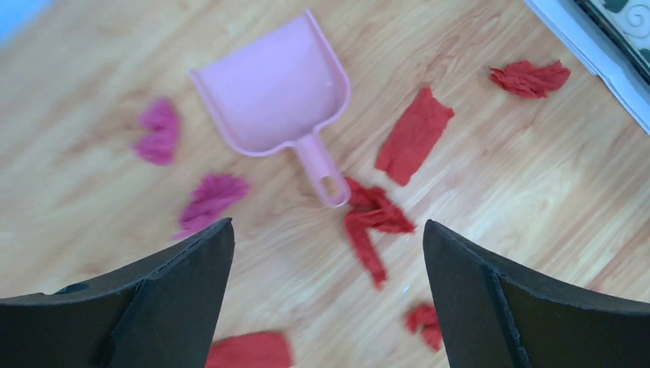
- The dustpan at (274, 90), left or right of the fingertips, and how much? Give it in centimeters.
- Lining my fingers up with the dustpan at (274, 90) takes a sideways move of 6.1 centimeters left.
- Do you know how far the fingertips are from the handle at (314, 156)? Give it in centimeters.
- The gap from the gripper tips to the handle at (314, 156) is around 18.8 centimeters.
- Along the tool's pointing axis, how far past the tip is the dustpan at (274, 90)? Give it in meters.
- Measured along the approach axis, the fingertips are short of the dustpan at (274, 90) by 0.227 meters.
